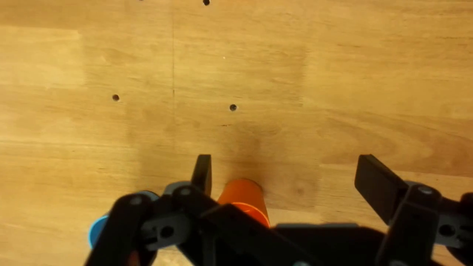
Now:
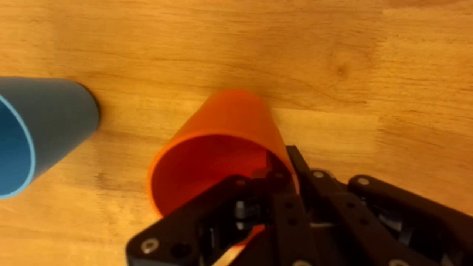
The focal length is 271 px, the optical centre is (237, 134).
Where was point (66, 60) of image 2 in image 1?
[146, 180]
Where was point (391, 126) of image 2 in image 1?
[328, 218]
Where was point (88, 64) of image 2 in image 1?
[159, 183]
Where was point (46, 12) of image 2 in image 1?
[138, 156]
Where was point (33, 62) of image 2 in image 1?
[126, 181]
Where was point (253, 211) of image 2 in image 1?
on the gripper
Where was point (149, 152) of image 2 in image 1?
hidden
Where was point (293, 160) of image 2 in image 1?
on the gripper
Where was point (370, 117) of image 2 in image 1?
[316, 213]
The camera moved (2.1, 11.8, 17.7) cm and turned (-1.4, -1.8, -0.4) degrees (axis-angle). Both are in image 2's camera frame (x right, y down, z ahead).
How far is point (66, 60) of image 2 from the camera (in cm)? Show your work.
Same point in image 1: (146, 180)
Lens distortion: small
With the camera's turn undone = (146, 180) rotated by (1.4, 1.8, 0.4) degrees = (155, 172)
Shift in y = 172 - 60 = 112 px
Pixels from centre = 172 - 134 = 38 px
Depth = (focal length · move down - pixels from centre · move ahead) / shift = (271 · 11.8 - 38 · 17.7) / 112 = (3197.8 - 672.6) / 112 = 2525.2 / 112 = 22.5 cm
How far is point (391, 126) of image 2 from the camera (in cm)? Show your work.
Same point in image 1: (328, 218)
Lens distortion: small
With the camera's turn undone = (328, 218) rotated by (1.4, 1.8, 0.4) degrees = (336, 212)
Shift in y = 212 - 126 = 86 px
Pixels from centre = 212 - 134 = 78 px
Depth = (focal length · move down - pixels from centre · move ahead) / shift = (271 · 11.8 - 78 · 17.7) / 86 = (3197.8 - 1380.6) / 86 = 1817.2 / 86 = 21.1 cm
